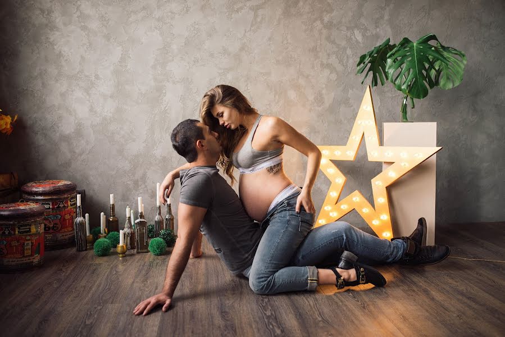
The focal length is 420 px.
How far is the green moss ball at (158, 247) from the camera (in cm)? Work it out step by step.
Edge pixels: (157, 237), (157, 255)
Physical size ≈ 12.3 cm
Size in the image = 255 − 237 = 18 px
Depth = focal length × physical size / size in the image = 420 × 12.3 / 18 = 287.0 cm
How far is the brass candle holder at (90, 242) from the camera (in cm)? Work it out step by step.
Edge pixels: (89, 233), (90, 249)
Physical size ≈ 11.2 cm
Size in the image = √((90 − 89)² + (249 − 233)²) = 16 px
Depth = focal length × physical size / size in the image = 420 × 11.2 / 16 = 294.0 cm
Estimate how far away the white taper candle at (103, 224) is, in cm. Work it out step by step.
Edge pixels: (103, 212), (103, 234)
Physical size ≈ 16.0 cm
Size in the image = 234 − 212 = 22 px
Depth = focal length × physical size / size in the image = 420 × 16.0 / 22 = 305.5 cm
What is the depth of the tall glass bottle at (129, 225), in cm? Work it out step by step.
Edge pixels: (126, 206), (132, 249)
Physical size ≈ 30.4 cm
Size in the image = √((132 − 126)² + (249 − 206)²) = 43 px
Depth = focal length × physical size / size in the image = 420 × 30.4 / 43 = 296.9 cm
